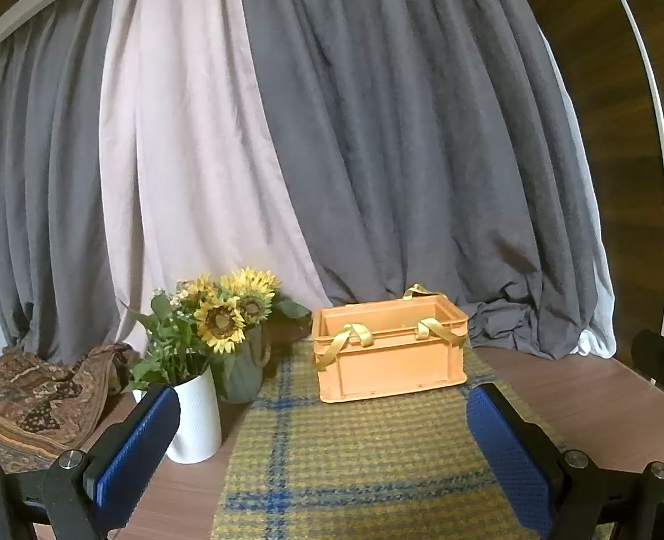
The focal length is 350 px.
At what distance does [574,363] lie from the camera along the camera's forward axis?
0.611 metres

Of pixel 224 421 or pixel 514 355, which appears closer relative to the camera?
pixel 224 421

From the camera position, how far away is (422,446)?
468mm

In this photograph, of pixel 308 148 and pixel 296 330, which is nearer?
pixel 308 148

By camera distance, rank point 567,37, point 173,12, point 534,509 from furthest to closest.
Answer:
point 173,12
point 567,37
point 534,509

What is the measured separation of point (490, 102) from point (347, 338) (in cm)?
57.0

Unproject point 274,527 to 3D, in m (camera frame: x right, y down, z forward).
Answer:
(-0.069, 0.313, 0.337)

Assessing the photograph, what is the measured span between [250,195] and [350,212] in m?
0.220

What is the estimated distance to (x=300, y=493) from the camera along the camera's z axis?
398 mm

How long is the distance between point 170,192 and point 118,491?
757 millimetres

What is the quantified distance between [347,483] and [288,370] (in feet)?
1.280

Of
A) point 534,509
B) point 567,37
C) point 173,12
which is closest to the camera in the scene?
point 534,509

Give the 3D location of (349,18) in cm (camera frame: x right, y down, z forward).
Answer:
(4.2, -57.7, 64.7)

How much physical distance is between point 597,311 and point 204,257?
0.905 m

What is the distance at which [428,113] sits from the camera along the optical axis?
2.241 feet

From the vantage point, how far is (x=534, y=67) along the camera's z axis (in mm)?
559

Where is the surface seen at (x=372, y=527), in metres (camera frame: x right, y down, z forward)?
(0.050, 0.301, 0.327)

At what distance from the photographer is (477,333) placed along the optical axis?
2.676 feet

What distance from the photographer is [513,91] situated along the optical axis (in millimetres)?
597

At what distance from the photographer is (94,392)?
627 millimetres

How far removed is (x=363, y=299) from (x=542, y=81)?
647 millimetres

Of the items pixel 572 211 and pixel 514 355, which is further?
pixel 514 355

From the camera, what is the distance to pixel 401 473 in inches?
16.42
